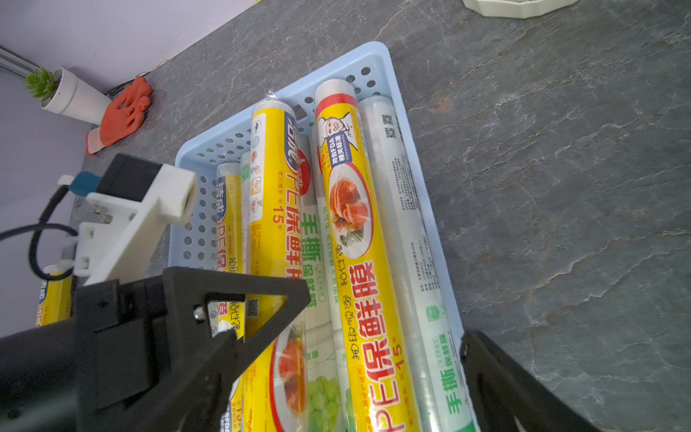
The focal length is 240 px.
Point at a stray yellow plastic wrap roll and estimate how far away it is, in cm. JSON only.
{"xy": [385, 404], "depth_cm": 14.2}
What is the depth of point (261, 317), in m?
0.143
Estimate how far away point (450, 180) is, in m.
0.233
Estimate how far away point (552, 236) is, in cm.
19.2
